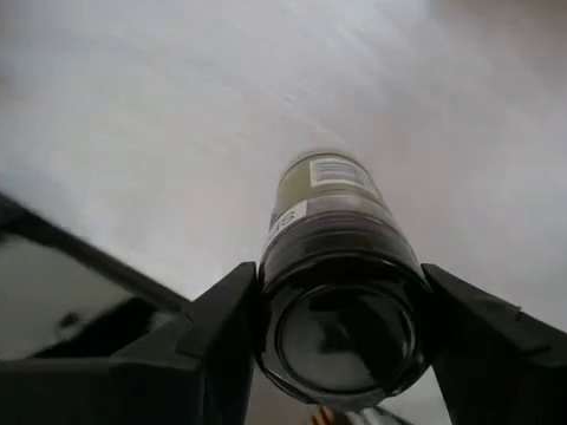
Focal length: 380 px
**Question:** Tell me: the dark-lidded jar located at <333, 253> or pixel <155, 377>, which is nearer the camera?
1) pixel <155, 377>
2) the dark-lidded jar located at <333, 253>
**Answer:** 1

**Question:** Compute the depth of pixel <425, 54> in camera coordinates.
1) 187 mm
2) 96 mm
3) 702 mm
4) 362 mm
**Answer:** 1

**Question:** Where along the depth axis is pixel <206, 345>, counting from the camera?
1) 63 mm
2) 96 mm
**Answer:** 1

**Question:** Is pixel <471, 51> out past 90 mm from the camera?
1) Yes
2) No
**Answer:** 1

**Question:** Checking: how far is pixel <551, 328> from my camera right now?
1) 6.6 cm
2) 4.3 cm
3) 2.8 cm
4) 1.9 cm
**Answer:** 1

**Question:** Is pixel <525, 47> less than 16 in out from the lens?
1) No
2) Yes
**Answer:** 2

